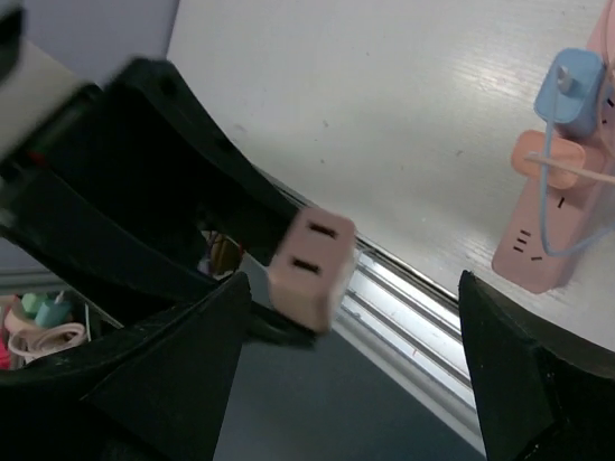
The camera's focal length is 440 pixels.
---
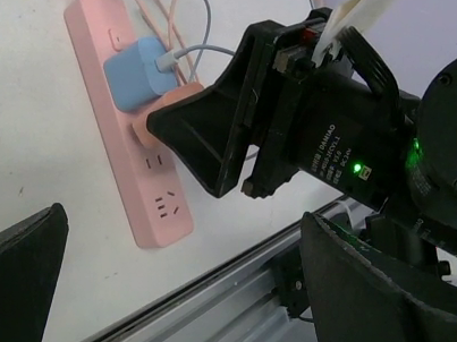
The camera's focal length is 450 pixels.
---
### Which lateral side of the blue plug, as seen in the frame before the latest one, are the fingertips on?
left

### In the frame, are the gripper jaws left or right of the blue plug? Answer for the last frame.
right

